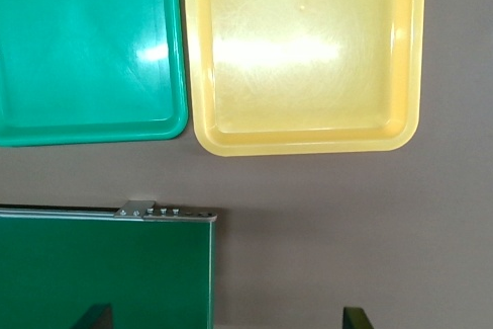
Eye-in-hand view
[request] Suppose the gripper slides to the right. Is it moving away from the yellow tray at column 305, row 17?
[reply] no
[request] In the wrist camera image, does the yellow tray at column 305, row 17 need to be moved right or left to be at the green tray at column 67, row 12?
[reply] left
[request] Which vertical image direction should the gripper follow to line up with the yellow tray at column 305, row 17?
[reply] up
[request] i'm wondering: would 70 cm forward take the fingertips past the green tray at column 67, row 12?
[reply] yes
